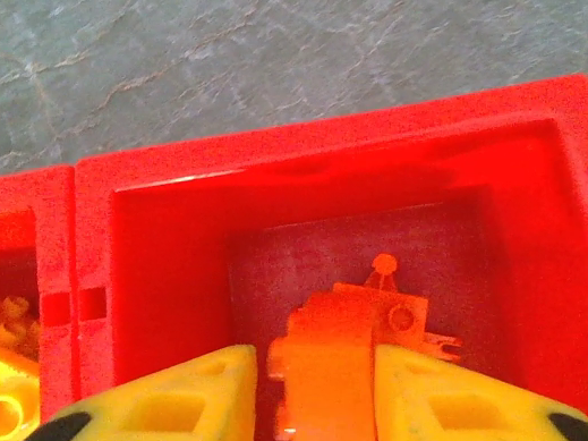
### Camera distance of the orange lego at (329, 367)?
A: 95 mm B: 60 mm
A: 95 mm

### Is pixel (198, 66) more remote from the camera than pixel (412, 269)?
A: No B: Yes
B: Yes

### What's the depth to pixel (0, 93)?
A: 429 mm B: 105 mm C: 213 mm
C: 213 mm

